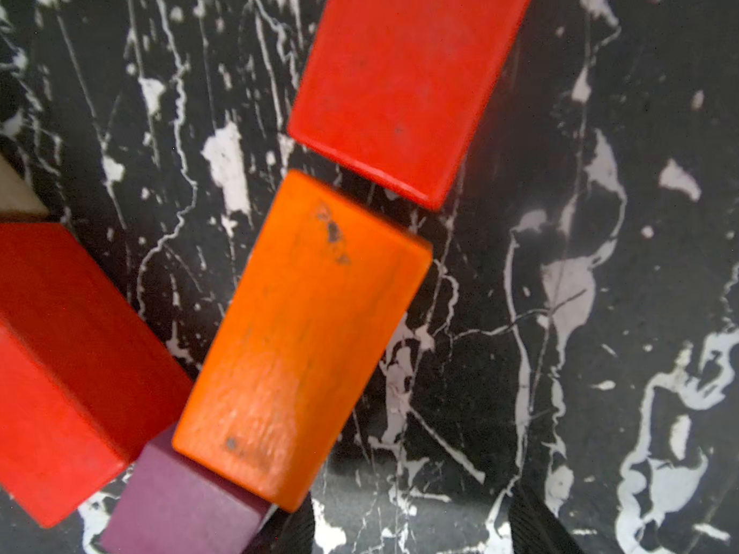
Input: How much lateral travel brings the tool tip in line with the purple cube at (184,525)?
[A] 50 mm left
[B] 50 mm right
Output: A
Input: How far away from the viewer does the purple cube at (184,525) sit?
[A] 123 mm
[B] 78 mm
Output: B
